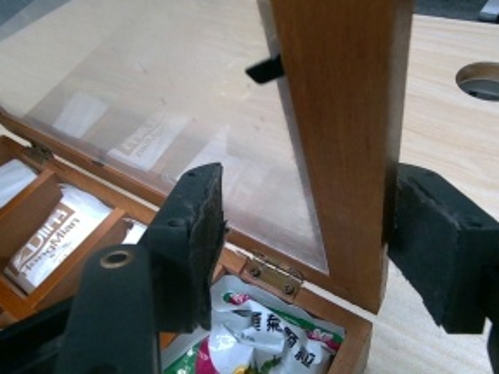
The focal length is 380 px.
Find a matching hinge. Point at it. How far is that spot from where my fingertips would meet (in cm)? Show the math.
Where the fingertips would meet: at (302, 187), depth ≈ 11.2 cm
Matching hinge: at (283, 277), depth ≈ 15.2 cm
Ahead = object depth - fingertip depth = 15.2 - 11.2 = 4.0 cm
Right of the fingertips ≈ -0.5 cm
Down from the fingertips ≈ 3.9 cm
Total distance = √(ahead² + right² + down²) = √(4.0² + (-0.5)² + 3.9²) = 5.6 cm
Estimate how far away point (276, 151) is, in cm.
8.4
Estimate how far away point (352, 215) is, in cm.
8.2
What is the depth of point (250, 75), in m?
0.069
